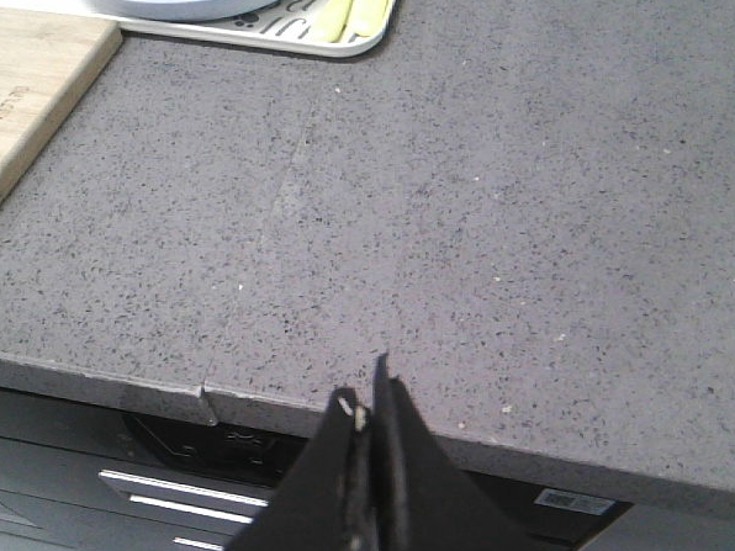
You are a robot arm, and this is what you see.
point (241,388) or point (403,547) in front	Point (403,547)
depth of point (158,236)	13.3 in
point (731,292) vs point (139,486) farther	Point (139,486)
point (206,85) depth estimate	16.3 in
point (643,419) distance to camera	10.8 in
